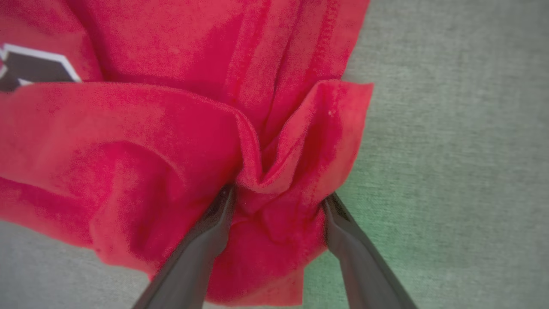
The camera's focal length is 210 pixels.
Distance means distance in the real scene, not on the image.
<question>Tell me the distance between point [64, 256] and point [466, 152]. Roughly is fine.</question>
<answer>roughly 9 in</answer>
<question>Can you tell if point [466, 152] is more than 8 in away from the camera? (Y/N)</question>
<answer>N</answer>
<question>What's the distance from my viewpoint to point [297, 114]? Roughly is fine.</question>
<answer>roughly 3 in</answer>
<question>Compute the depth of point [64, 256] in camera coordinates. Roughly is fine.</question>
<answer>roughly 5 in</answer>
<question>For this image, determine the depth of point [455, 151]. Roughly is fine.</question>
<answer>roughly 4 in</answer>
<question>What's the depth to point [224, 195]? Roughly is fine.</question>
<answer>roughly 4 in</answer>
